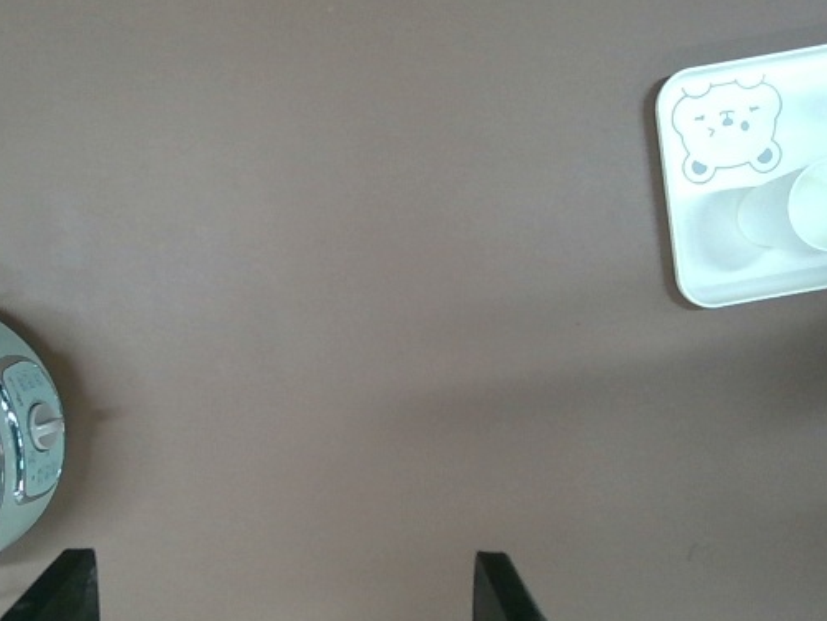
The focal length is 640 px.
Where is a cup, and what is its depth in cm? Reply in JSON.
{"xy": [799, 212], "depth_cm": 51.6}
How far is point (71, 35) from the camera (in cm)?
58.6
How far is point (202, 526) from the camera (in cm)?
62.6
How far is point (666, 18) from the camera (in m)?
0.59
